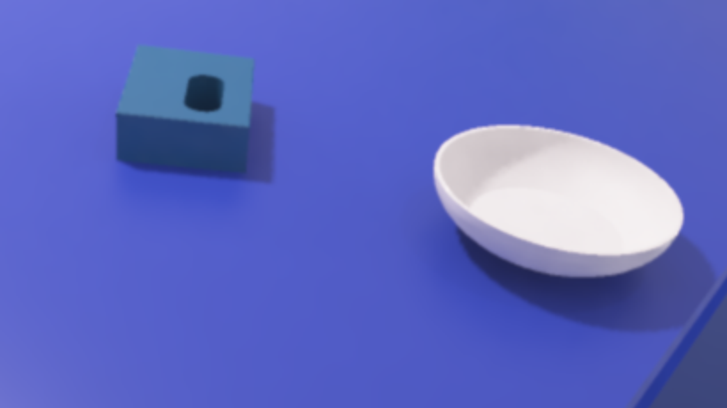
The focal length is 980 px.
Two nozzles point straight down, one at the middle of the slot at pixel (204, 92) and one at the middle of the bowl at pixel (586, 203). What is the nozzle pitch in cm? 15.6
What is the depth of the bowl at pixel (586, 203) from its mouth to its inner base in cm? 2.1
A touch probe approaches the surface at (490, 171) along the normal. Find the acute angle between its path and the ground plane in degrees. 51
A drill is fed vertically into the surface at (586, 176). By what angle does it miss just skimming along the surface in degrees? 45
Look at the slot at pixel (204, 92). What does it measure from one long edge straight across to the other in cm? 1.6
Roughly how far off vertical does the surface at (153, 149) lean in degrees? 0
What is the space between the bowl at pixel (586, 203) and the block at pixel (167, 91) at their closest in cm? 7.8
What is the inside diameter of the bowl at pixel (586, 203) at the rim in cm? 9.9
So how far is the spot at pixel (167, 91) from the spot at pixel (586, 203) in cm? 18.8
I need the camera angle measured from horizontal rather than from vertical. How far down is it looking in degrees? 30
